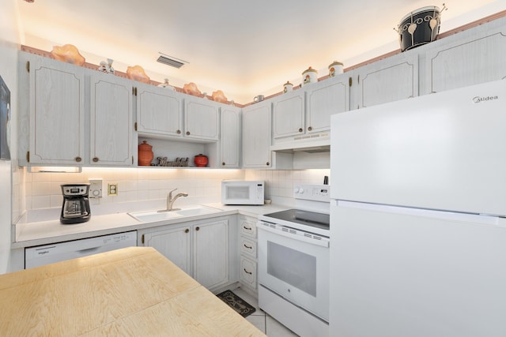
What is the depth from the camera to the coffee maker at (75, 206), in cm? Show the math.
Edge pixels: (75, 183), (75, 223)
Actual span across the view ≈ 32.2 cm
Apparent span = 223 − 183 = 40 px
Focal length ≈ 220 px
Depth = focal length × actual span ÷ apparent span = 220 × 32.2 ÷ 40 = 177.1 cm
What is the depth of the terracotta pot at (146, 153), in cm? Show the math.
Edge pixels: (145, 140), (145, 166)
Actual span across the view ≈ 26.5 cm
Apparent span = 166 − 140 = 26 px
Depth = focal length × actual span ÷ apparent span = 220 × 26.5 ÷ 26 = 224.2 cm
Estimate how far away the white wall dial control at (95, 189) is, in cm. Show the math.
Edge pixels: (95, 178), (95, 198)
Actual span across the view ≈ 18.2 cm
Apparent span = 198 − 178 = 20 px
Depth = focal length × actual span ÷ apparent span = 220 × 18.2 ÷ 20 = 200.2 cm
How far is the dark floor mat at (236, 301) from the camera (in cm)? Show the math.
Edge pixels: (221, 292), (251, 314)
Actual span across the view ≈ 36.9 cm
Apparent span = √((251 − 221)² + (314 − 292)²) = 37 px
Depth = focal length × actual span ÷ apparent span = 220 × 36.9 ÷ 37 = 219.4 cm
